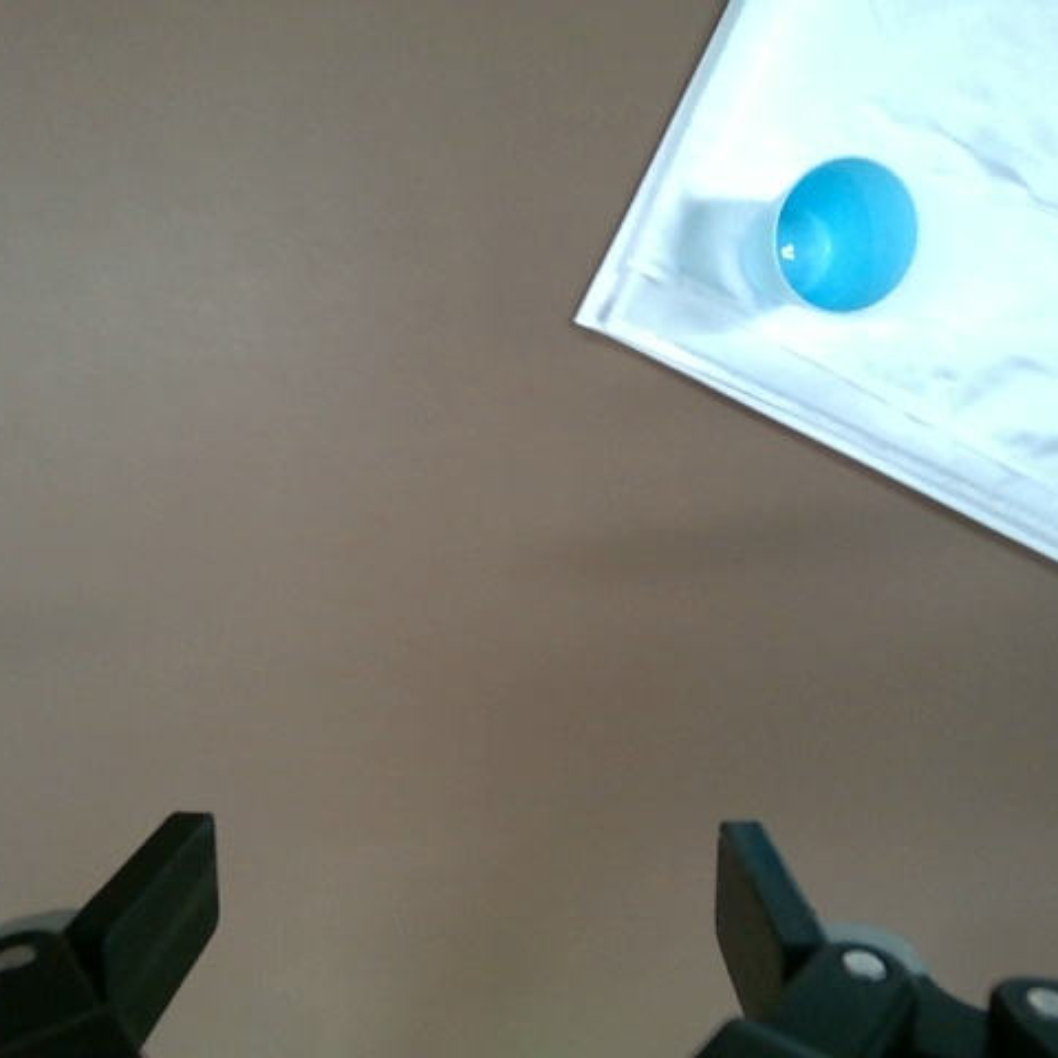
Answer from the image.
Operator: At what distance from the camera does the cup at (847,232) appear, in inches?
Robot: approx. 19.0 in
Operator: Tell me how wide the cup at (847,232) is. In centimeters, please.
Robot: approx. 9.5 cm
